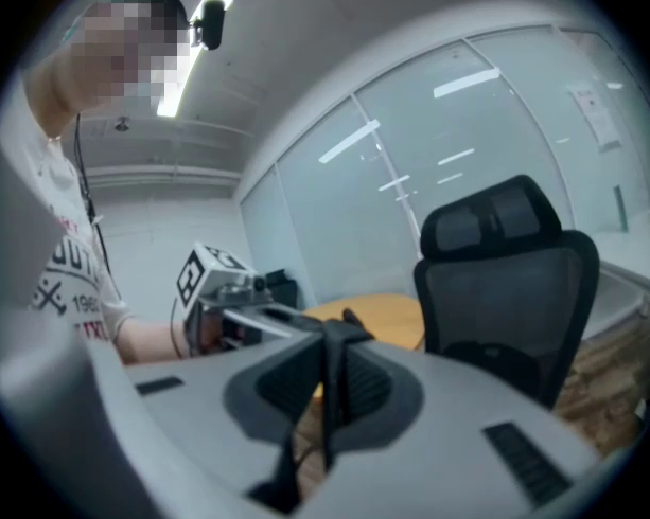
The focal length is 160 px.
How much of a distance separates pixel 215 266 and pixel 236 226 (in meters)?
2.668

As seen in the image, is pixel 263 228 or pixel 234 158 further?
pixel 234 158

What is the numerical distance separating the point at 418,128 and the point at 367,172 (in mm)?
463

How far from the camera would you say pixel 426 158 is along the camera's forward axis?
0.804 m

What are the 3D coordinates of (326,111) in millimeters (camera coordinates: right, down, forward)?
(8, -1309, 1113)

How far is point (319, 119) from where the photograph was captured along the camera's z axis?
1.171 m

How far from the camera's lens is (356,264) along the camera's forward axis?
122.5 centimetres

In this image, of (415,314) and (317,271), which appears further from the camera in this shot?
(317,271)

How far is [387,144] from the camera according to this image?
92.4 cm

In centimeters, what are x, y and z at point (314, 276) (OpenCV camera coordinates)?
(-10.2, 16.8, 152.5)

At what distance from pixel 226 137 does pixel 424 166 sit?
2911 mm

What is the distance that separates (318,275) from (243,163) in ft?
6.889

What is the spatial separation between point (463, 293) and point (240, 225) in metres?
2.718

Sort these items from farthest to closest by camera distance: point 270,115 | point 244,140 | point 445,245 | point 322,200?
point 244,140 → point 270,115 → point 322,200 → point 445,245

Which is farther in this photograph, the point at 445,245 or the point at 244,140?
the point at 244,140

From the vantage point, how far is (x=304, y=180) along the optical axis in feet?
4.603

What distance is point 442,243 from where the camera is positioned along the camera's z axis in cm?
38.8

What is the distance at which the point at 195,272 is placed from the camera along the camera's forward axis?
13.7 cm

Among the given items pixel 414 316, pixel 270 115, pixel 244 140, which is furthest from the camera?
pixel 244 140

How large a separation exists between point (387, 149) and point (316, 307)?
1.313 m

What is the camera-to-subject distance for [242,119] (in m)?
1.814

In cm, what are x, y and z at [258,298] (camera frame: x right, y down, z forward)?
(-7.8, 4.6, 17.8)

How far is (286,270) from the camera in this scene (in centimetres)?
177.4
